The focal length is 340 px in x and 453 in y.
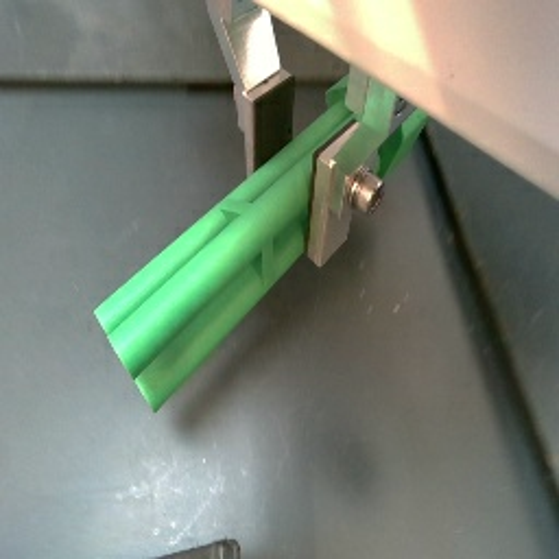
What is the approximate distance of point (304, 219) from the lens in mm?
134

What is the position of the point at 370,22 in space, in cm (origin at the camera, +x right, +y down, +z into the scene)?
(1.9, -3.8, 6.7)

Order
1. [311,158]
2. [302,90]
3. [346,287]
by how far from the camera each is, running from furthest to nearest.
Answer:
[302,90] > [346,287] > [311,158]

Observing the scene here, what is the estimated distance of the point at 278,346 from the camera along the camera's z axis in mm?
157

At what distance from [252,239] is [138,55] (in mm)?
167

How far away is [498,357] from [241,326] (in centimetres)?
12.0

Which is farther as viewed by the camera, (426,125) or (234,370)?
(426,125)

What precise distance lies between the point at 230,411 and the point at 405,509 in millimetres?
74

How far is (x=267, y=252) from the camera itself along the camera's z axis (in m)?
0.12

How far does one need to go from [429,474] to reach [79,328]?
15.8cm

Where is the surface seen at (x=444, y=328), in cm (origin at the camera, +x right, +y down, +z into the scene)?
(8.3, 1.7, 16.4)

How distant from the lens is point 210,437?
0.14m

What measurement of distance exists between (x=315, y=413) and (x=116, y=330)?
0.282 ft

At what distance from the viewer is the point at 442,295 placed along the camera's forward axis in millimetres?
172

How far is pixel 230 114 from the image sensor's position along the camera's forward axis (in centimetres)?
22.5

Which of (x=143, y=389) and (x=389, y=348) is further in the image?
(x=389, y=348)

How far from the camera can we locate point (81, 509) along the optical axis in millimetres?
125

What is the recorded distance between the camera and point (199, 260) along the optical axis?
10.3cm

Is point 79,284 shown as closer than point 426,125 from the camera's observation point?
Yes

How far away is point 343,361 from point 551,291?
0.296ft

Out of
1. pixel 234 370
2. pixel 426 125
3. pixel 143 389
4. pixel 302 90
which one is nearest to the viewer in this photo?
pixel 143 389

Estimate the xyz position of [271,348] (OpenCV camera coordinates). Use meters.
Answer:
(-0.001, 0.023, 0.156)

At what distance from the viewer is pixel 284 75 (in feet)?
0.44
